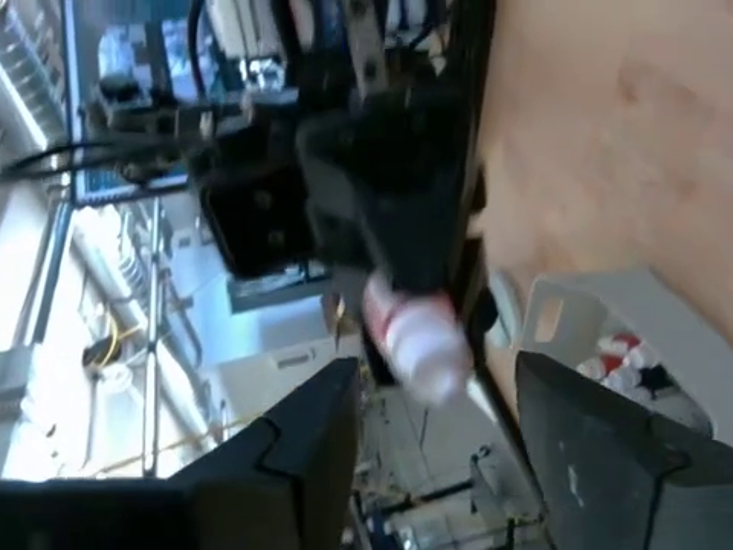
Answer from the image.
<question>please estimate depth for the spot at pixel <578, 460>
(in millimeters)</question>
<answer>It's 77 mm away.</answer>
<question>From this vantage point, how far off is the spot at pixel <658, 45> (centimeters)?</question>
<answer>Somewhere near 31.9 cm.</answer>
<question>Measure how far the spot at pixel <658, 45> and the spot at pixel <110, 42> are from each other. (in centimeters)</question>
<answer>Somewhere around 156.1 cm.</answer>
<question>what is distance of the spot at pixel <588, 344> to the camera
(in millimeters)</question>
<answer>Looks like 431 mm.</answer>
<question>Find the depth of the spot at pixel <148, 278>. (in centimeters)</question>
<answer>The depth is 456.2 cm.</answer>
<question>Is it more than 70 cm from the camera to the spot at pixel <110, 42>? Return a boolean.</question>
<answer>true</answer>
